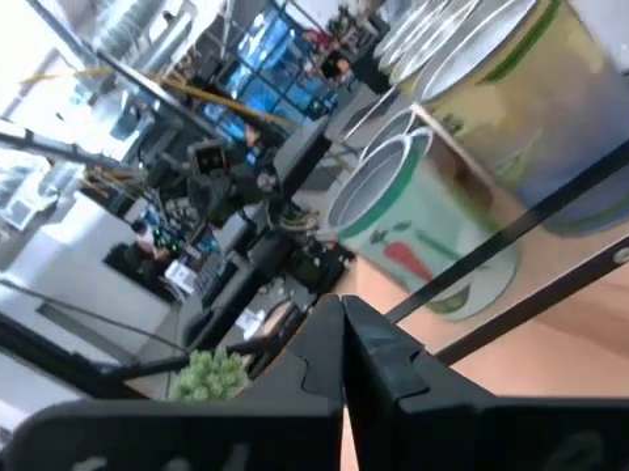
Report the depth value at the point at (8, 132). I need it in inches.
Roughly 119.6 in.
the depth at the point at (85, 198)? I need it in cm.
Roughly 490.4 cm.
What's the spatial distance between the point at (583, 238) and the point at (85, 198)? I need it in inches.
Roughly 216.4 in.
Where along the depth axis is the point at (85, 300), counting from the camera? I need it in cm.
Roughly 528.2 cm.
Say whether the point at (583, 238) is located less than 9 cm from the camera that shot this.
No.
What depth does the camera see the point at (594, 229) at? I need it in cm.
Roughly 19.6 cm.
